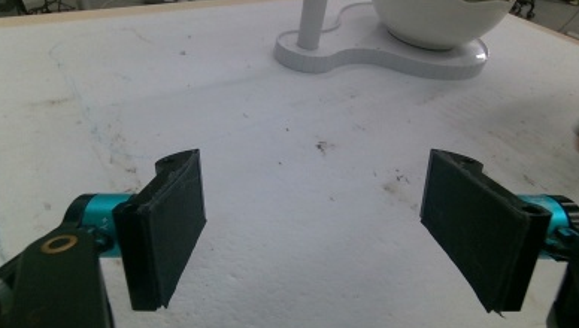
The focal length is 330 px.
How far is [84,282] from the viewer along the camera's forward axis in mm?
53

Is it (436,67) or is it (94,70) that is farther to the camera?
(436,67)

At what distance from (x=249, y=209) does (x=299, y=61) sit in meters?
0.162

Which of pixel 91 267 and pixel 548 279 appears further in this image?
pixel 548 279

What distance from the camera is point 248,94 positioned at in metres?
0.249

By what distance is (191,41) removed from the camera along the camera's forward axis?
11.83 inches

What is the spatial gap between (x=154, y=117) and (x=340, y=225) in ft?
0.460

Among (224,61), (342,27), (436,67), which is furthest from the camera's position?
(342,27)

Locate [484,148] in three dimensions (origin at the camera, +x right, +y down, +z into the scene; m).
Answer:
(0.146, -0.012, 0.244)

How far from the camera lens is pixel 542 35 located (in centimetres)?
47.9

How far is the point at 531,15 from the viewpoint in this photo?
2729mm

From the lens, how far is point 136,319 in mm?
125

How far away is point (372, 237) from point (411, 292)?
32 mm

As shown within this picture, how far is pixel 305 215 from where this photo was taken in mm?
174

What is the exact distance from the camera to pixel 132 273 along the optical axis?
7.1 cm

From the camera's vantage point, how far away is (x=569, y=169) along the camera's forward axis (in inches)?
9.49

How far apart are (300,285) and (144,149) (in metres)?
0.121

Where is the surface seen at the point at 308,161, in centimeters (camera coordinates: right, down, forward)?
(1.2, -0.1, 20.4)

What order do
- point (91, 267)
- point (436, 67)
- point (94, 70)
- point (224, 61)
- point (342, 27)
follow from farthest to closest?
point (342, 27) → point (436, 67) → point (224, 61) → point (94, 70) → point (91, 267)

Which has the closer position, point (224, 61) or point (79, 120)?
point (79, 120)

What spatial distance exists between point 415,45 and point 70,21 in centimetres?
33.3

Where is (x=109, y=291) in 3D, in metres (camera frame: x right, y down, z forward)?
(-0.065, 0.047, 0.116)

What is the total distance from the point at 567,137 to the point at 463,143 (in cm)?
10.8
